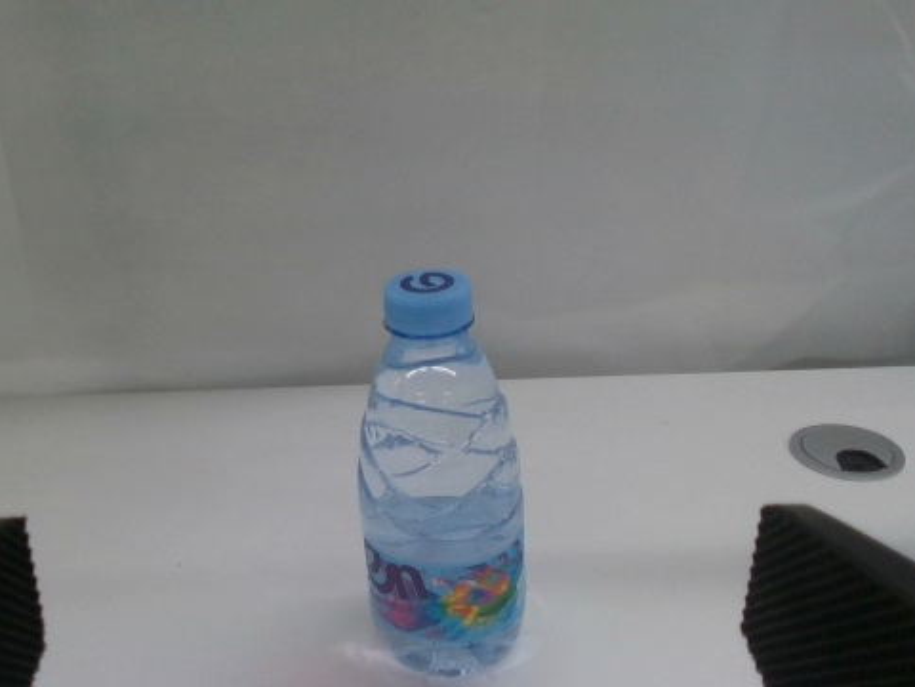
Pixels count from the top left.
Distance from the claw tips to the small round grey fitting at [847, 449] is estimated at 17.7 inches.
